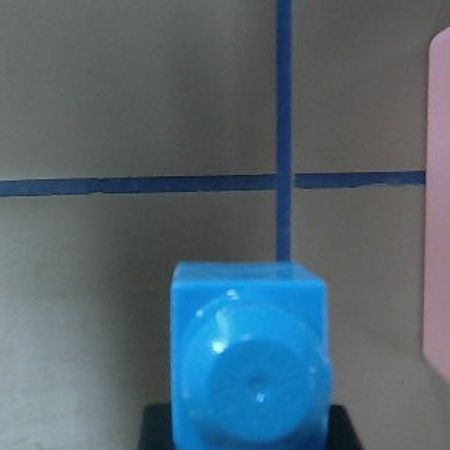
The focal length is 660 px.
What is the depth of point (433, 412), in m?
0.452
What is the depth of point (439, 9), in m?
0.428
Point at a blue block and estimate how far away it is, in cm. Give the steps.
Position in the image: (250, 321)
Edge pixels: (172, 402), (328, 402)
Apparent size = 328 - 172 = 156 px
Physical size ≈ 3.3 cm
Depth = focal length * physical size / apparent size = 660 * 3.3 / 156 = 14.0 cm
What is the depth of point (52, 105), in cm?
40.4
